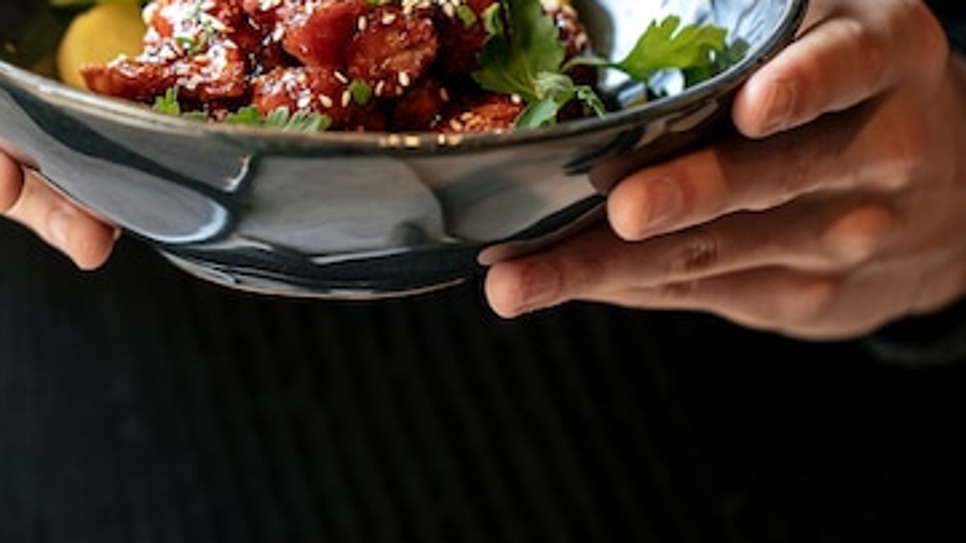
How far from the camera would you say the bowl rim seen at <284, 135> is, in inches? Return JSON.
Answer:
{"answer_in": 26.2}
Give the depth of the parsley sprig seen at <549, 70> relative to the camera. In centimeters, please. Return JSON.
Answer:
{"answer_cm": 76.5}
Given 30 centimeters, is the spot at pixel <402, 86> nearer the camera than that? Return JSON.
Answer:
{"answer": false}
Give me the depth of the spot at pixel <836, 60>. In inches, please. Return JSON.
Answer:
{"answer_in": 28.7}
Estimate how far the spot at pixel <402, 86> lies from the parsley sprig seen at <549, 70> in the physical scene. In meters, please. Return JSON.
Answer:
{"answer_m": 0.043}
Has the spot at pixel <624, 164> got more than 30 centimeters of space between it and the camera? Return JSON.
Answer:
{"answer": true}
